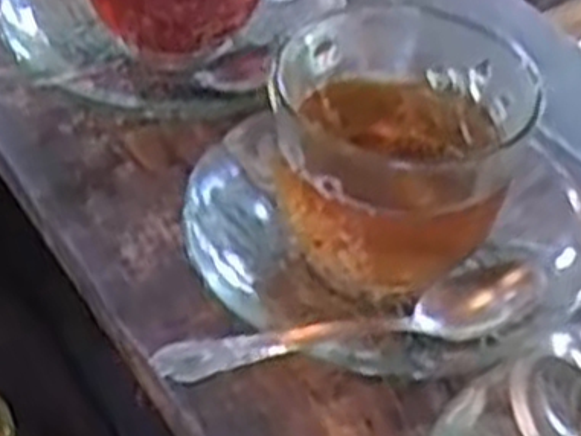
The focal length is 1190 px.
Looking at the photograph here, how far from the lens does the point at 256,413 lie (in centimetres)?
36.4

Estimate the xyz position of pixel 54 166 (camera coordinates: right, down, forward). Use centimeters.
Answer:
(-8.8, -1.9, 43.8)

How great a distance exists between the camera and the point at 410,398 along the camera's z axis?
369mm

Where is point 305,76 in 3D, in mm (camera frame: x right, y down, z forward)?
(5, -46, 398)

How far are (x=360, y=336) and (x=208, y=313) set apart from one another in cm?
5.1

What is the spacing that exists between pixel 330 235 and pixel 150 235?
7.8cm

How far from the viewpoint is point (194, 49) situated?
1.570ft

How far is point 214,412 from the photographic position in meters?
0.364

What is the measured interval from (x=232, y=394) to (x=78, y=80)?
0.161 metres

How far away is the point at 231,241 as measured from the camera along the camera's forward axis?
15.93 inches

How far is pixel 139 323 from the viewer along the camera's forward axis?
0.386 metres

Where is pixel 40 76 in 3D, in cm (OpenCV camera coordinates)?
(-9.7, -5.5, 46.2)

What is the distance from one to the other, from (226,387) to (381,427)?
0.162 feet

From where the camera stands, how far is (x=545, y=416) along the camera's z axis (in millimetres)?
326

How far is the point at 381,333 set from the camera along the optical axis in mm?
379

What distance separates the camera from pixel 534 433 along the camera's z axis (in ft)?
1.074

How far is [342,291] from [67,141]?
0.416 feet

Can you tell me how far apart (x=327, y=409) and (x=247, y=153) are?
0.114 m
